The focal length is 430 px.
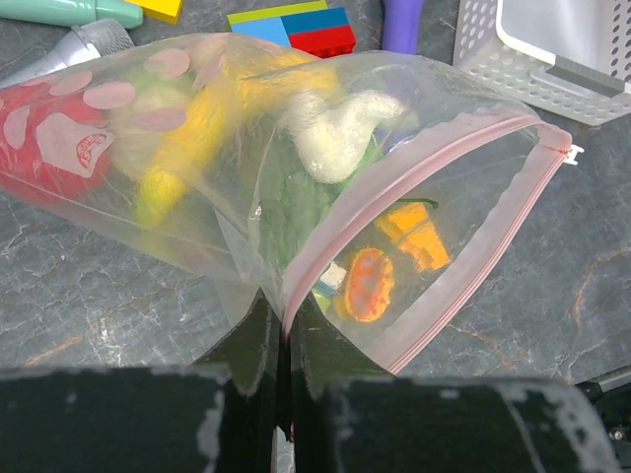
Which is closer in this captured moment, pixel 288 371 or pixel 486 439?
pixel 486 439

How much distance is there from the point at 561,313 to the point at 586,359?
53mm

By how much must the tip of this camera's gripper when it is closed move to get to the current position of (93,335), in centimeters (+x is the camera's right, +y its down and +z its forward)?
(-16.5, 5.9, 17.5)

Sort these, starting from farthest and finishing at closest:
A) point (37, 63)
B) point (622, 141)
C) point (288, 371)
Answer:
1. point (622, 141)
2. point (37, 63)
3. point (288, 371)

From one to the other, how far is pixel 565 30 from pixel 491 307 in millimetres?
351

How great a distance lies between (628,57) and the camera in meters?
0.496

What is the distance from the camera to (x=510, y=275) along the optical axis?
444mm

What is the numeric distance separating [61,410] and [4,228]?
1.198 feet

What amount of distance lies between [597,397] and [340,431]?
0.524 m

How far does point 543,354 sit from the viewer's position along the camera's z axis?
0.440m

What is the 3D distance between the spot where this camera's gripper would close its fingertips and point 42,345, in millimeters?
266

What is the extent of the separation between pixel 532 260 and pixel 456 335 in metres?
0.121

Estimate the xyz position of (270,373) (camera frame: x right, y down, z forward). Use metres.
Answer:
(-0.008, 0.025, 0.077)

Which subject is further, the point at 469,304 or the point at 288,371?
the point at 469,304

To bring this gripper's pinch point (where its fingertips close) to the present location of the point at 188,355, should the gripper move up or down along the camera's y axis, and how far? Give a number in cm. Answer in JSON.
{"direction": "down", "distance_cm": 7.8}

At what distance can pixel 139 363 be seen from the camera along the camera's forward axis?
1.085 feet

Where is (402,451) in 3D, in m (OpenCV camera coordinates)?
(0.006, 0.015, 0.030)

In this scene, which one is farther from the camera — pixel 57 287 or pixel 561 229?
pixel 561 229

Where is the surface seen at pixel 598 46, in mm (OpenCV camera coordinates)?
(342, -229, 530)

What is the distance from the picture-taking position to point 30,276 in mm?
318

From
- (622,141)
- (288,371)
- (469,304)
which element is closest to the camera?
(288,371)

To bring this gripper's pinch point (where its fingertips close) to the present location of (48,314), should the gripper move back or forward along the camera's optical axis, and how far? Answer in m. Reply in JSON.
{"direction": "forward", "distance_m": 0.169}

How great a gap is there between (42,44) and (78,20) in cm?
4.0

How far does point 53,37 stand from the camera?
0.351 meters

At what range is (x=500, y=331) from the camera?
43.0 centimetres

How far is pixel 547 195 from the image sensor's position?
47.4cm

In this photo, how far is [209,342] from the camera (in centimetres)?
34.9
